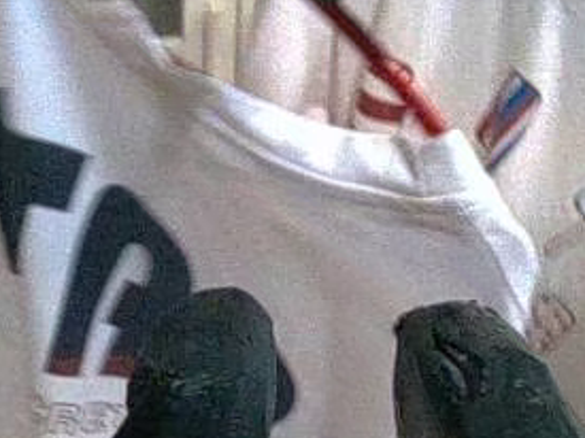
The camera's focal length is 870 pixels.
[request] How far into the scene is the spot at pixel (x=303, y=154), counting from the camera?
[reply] 27.7 cm
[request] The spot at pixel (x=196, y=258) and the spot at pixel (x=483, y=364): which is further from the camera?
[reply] the spot at pixel (x=196, y=258)
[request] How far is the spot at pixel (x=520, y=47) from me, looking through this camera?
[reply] 42.9 cm
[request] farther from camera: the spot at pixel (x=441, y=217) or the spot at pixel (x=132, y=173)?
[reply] the spot at pixel (x=132, y=173)
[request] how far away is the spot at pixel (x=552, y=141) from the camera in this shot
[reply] 43.8 cm
